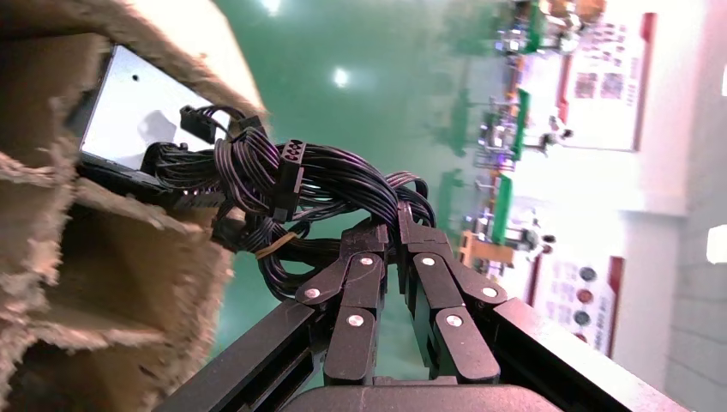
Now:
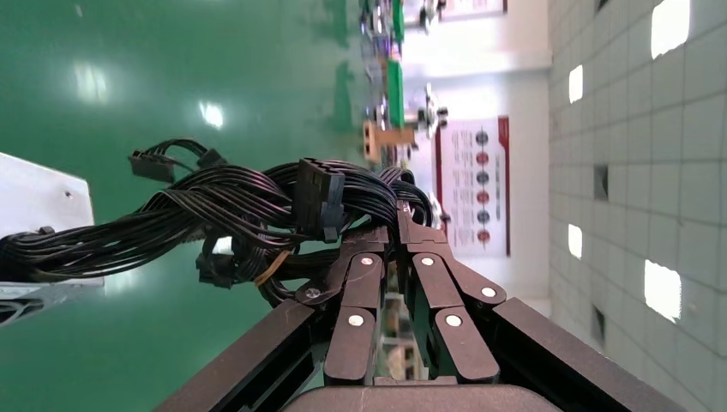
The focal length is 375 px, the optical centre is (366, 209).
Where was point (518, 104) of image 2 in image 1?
[639, 248]
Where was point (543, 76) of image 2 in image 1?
[674, 225]
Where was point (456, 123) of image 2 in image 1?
[562, 253]
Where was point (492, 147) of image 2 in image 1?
[599, 287]
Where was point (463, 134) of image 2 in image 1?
[566, 265]
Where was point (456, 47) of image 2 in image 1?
[575, 176]
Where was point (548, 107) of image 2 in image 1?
[676, 260]
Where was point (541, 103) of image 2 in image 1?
[668, 253]
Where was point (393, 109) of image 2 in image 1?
[496, 224]
